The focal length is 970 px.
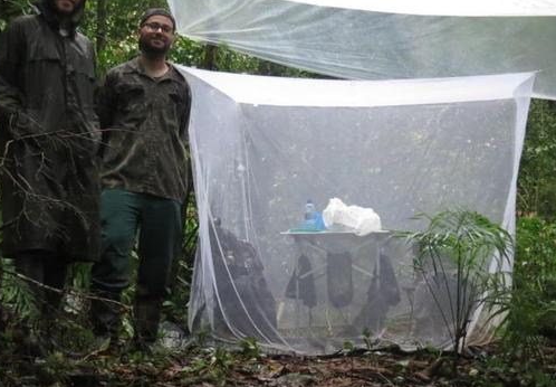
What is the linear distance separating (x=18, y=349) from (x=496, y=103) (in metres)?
2.45

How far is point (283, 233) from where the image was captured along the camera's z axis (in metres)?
4.44

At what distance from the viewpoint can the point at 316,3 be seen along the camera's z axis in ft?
12.4

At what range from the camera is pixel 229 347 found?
429 centimetres

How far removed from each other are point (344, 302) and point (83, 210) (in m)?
1.51

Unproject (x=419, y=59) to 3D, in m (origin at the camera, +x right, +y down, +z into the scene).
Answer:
(0.66, -0.62, 4.52)

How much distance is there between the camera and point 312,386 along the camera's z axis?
330 centimetres

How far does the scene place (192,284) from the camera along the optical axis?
4.53 m

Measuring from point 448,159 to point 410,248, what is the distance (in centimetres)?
45

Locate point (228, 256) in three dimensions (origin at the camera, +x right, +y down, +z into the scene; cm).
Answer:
(-22, 29, 442)

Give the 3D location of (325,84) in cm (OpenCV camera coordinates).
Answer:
(22, -50, 450)

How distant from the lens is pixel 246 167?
4474 mm

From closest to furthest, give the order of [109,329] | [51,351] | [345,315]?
[51,351]
[109,329]
[345,315]

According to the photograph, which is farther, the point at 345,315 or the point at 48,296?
the point at 345,315

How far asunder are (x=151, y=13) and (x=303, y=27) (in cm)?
69

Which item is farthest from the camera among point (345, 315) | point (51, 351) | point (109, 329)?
point (345, 315)

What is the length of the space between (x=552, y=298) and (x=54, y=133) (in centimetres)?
266

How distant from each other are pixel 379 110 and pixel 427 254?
0.75 metres

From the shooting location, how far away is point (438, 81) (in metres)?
4.38

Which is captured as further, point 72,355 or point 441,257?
point 441,257

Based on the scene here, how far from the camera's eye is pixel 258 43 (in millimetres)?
4277

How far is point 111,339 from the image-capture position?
3.60m

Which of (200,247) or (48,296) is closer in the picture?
(48,296)
